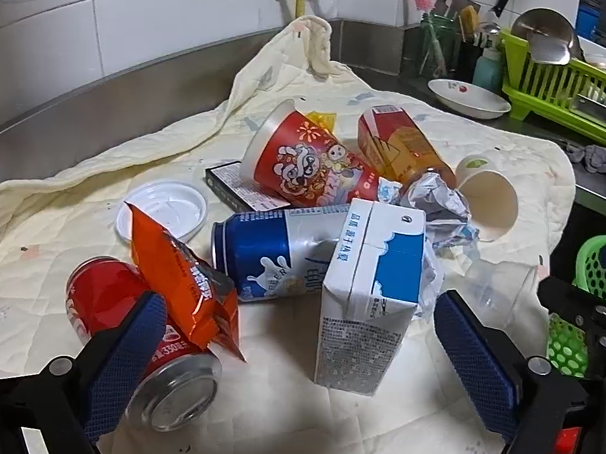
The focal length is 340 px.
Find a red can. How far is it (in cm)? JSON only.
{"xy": [179, 384], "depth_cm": 14.1}
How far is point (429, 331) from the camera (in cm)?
23.0
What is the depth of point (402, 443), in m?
0.16
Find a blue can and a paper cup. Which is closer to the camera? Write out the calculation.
Blue can: pixel (275, 254), depth ≈ 21.5 cm
Paper cup: pixel (293, 157), depth ≈ 28.8 cm
Compare the depths: 21.5 < 28.8
Closer to the camera: blue can
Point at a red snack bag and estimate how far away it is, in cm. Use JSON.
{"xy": [201, 296], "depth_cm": 16.8}
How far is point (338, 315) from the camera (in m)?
0.15
